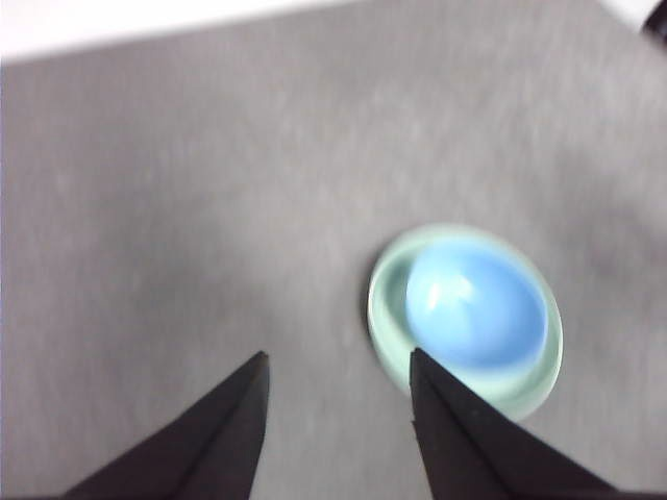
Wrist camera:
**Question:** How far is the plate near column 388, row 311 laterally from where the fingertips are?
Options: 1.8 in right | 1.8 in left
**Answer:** 1.8 in right

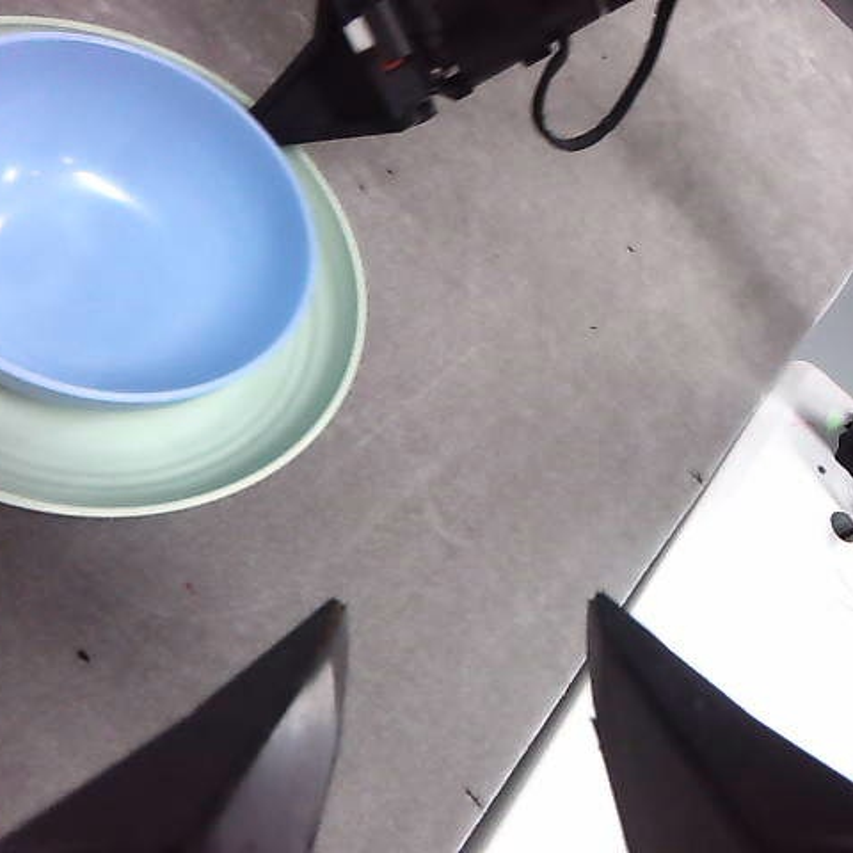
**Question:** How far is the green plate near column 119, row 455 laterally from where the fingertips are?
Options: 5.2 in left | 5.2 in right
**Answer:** 5.2 in left

